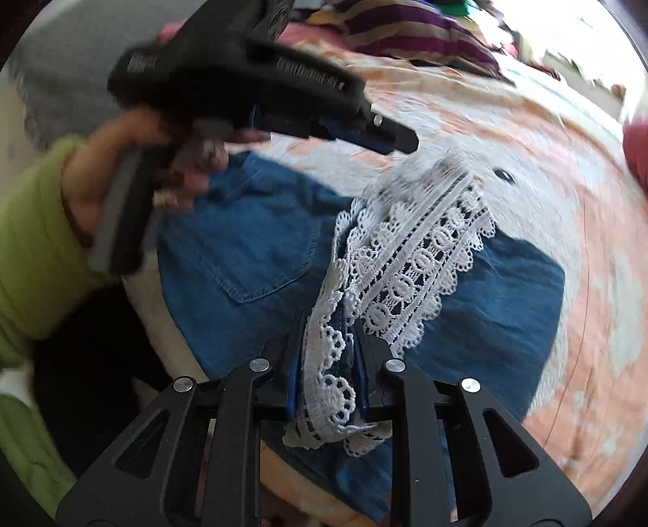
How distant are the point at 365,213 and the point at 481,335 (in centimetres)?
10.4

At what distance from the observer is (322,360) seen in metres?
0.088

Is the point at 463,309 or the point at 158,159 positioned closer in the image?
the point at 158,159

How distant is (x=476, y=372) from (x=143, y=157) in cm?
21.5

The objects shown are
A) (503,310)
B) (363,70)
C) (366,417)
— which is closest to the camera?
(366,417)

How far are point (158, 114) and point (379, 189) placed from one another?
5.23 inches

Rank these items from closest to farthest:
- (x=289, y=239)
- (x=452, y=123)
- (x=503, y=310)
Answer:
(x=503, y=310) < (x=289, y=239) < (x=452, y=123)

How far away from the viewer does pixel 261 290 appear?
164 millimetres

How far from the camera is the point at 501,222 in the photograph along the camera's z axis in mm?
187

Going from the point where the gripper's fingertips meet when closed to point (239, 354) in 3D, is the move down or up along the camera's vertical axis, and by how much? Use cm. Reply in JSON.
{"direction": "down", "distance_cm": 2.3}

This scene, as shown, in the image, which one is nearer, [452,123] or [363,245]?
[363,245]

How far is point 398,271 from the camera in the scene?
125 millimetres

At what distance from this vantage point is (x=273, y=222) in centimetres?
19.6

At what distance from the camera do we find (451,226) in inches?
5.32

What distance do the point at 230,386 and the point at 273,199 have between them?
17.1 centimetres

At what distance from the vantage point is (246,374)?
71 millimetres

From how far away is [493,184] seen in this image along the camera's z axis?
0.218 meters

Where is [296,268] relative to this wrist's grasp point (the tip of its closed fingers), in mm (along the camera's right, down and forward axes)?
(-19, -29, 40)

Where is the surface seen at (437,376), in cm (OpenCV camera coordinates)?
(6.3, 6.6, 11.7)

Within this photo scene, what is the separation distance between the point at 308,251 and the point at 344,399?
0.372ft

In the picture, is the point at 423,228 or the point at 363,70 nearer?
the point at 423,228

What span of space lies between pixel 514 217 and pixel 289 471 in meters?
0.276

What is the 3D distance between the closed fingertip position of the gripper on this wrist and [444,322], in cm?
7.2

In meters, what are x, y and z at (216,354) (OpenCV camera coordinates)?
(-0.068, 0.061, 0.141)

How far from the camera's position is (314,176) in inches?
9.68

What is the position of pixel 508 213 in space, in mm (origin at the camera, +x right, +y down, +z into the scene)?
(183, -45, 193)

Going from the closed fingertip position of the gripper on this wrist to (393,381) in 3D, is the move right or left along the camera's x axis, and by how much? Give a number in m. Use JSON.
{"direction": "right", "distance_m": 0.021}
